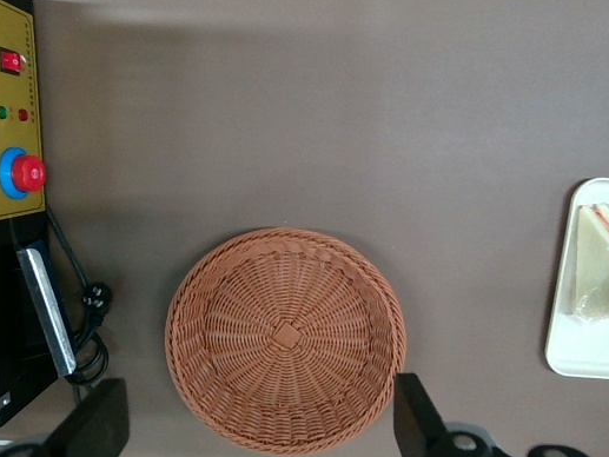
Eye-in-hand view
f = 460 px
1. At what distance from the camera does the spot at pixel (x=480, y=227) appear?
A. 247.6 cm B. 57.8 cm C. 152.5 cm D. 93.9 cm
B
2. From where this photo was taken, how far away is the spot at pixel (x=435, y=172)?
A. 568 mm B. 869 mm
A
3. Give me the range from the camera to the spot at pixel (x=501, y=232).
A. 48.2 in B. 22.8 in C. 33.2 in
B
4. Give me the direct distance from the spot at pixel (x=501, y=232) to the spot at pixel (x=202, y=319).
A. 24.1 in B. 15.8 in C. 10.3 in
B
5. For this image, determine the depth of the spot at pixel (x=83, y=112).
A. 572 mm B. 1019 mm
A
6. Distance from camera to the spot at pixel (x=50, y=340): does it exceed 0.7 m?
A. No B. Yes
A
